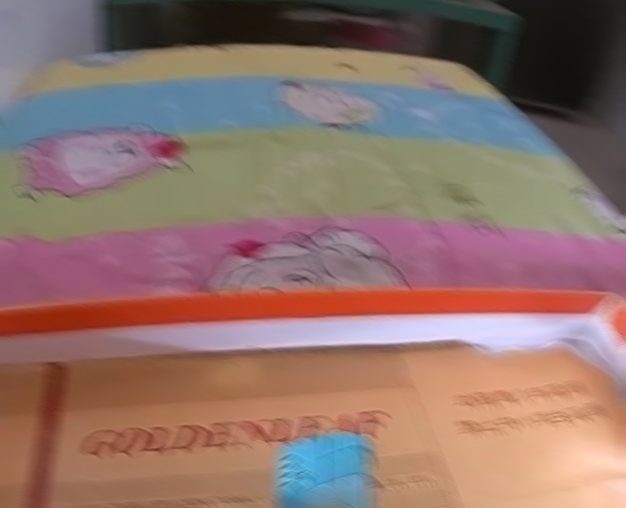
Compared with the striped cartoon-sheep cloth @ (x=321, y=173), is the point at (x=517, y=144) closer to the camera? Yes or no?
No
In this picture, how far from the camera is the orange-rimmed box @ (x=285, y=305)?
~8.8 in
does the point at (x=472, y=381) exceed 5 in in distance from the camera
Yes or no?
Yes
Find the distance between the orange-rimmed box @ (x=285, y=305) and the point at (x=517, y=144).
~13.5 in
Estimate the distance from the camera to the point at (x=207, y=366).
~8.9 in
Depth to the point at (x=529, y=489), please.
~7.4 in
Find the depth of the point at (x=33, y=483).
~6.7 in
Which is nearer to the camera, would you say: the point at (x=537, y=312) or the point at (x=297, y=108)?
The point at (x=537, y=312)
